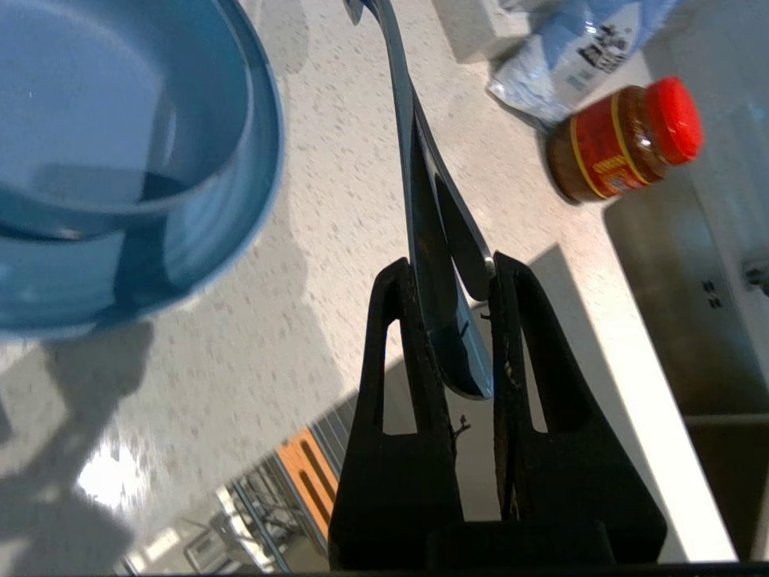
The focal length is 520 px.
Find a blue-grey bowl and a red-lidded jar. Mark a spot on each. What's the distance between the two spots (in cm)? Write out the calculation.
Blue-grey bowl: pixel (67, 120), depth ~ 20.0 cm
Red-lidded jar: pixel (624, 136), depth ~ 40.2 cm
Offset across the image ~ 30.2 cm
Depth offset = 40.2 - 20.0 = 20.2 cm
Straight-line distance = sqrt(offset across the image**2 + depth offset**2) = sqrt(30.2**2 + 20.2**2) = 36.3 cm
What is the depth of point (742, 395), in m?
0.848
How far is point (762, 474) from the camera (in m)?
0.739
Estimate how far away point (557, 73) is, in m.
0.396
